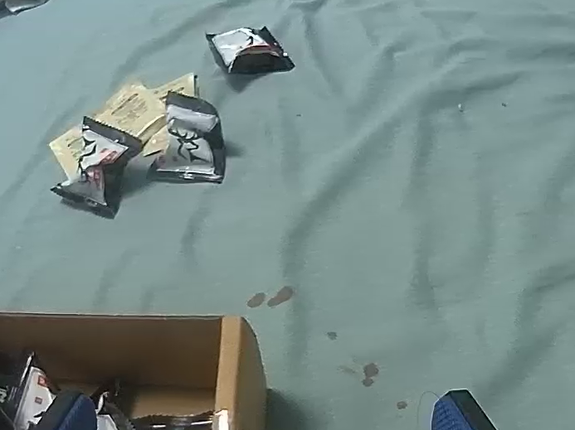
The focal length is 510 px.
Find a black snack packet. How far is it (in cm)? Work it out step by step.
Pixel: (197, 152)
Edge pixels: (185, 180), (202, 100)
Size in the image = √((202 - 185)² + (180 - 100)²) = 82 px
Actual size ≈ 5.6 cm
Distance from the camera = focal length · actual size / size in the image = 510 · 5.6 / 82 = 34.8 cm
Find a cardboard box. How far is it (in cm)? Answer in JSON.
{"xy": [182, 362], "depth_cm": 22.7}
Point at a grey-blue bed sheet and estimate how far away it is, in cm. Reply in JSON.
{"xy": [492, 186], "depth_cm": 28.9}
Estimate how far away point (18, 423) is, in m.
0.217
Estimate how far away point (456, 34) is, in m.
0.394
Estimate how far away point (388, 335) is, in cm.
24.9
